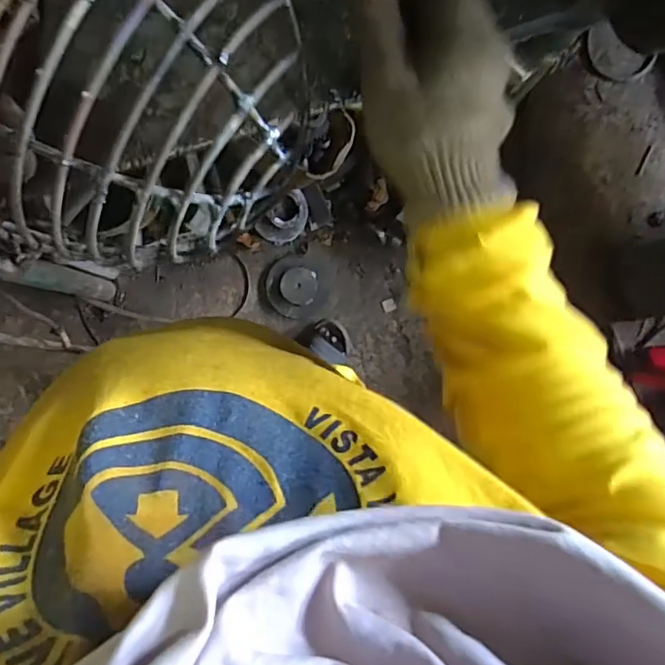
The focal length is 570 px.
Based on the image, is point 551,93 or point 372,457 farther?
point 551,93

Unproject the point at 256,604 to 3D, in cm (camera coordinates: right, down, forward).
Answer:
(-2.3, 8.0, 17.4)

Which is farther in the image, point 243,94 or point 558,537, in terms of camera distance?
point 243,94

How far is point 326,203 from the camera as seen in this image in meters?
1.249

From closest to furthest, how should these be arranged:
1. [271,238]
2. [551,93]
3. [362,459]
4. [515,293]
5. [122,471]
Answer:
[122,471]
[362,459]
[515,293]
[271,238]
[551,93]

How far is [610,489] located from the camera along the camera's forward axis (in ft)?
1.031

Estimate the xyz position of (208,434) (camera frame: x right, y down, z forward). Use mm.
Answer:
(-62, 49, 281)

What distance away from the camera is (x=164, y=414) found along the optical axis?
28.7 centimetres

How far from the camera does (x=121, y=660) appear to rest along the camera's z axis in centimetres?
15.0

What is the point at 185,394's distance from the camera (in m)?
0.297

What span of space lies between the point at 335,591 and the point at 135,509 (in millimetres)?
100

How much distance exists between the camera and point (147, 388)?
29.6 cm

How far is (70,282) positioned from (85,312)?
21.4cm

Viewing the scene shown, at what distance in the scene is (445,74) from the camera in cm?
28.5

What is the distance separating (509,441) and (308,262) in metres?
1.006

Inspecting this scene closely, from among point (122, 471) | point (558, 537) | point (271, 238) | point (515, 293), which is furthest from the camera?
point (271, 238)

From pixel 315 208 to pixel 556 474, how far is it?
3.295 feet

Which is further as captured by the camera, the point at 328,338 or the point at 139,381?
the point at 328,338

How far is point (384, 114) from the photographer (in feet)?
0.982

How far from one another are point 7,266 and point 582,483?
2.594ft

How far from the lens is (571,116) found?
1.305 meters

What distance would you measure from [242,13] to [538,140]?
108.5 cm

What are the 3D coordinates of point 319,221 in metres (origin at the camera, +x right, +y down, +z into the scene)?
(-0.033, -0.255, 1.264)
